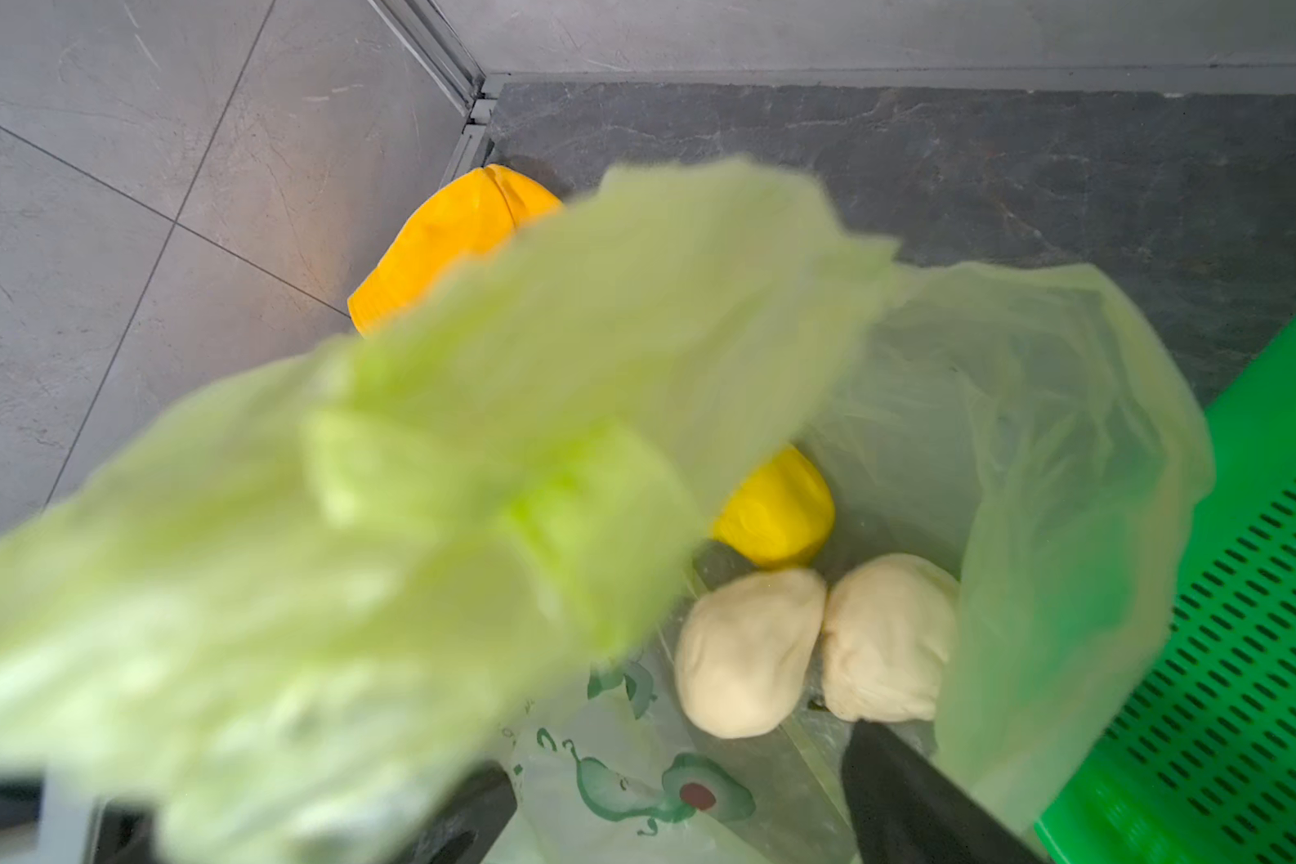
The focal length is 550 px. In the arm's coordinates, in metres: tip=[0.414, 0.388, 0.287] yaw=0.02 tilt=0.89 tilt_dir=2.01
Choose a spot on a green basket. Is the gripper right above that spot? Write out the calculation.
Green basket: pixel (1228, 807)
Where the gripper would land: (771, 675)
Gap right in the image ≈ 0.168 m
Gap up in the image ≈ -0.047 m
Image right, in the arm's axes = (cos(yaw), sin(yaw)) = (cos(0.02), sin(0.02)) = (1.000, 0.020)
Image up, in the arm's axes = (-sin(yaw), cos(yaw)) = (-0.020, 1.000)
Move = gap right × image right + gap up × image up = 0.168 × (1.000, 0.020) + (-0.047) × (-0.020, 1.000) = (0.169, -0.044) m
New position = tip + move = (0.414, 0.388) + (0.169, -0.044) = (0.583, 0.344) m
Length of the move = √(0.169² + (-0.044)²) = 0.175 m
Lined up (within 0.02 m)? 0.175 ≥ 0.02, so no
